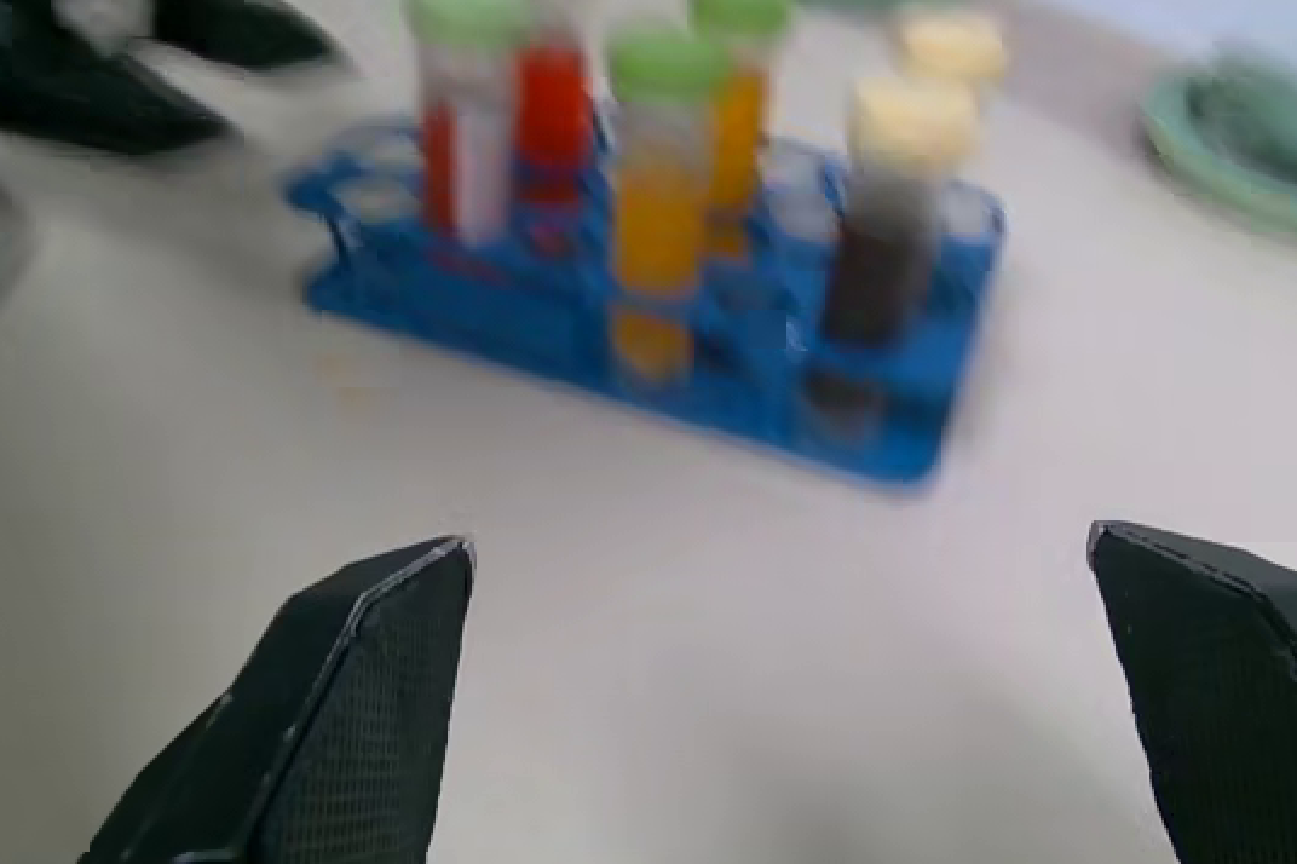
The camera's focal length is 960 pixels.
In a horizontally flipped print of this photo, which half, left or right, should you tell a friend to check for the pale-yellow cap at (911,122)?
A. left B. right
A
For someone facing the lens head-on, which arm, right or left, would have to reach across their body to touch the pale-yellow cap at (911,122)?
A. left B. right
B
